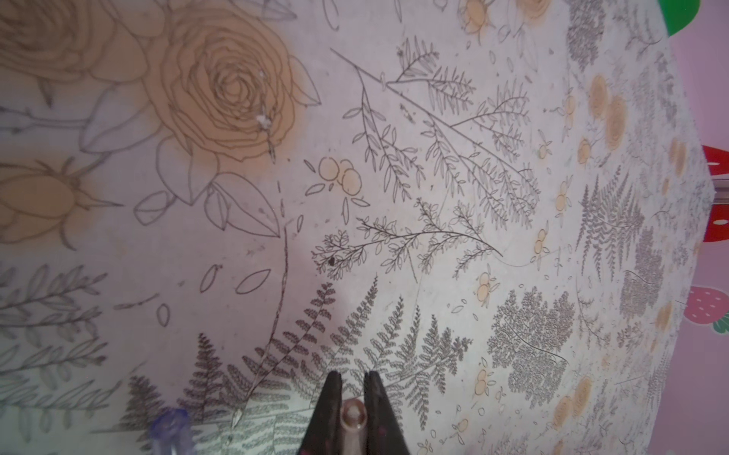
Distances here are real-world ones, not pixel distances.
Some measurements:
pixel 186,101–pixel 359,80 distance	0.057 m
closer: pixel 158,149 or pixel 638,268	pixel 158,149
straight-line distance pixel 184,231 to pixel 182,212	0.005 m
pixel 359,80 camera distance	0.094 m
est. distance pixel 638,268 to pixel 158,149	0.423 m
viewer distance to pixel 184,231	0.073 m
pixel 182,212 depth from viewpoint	0.072 m
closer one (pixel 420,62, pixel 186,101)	pixel 186,101
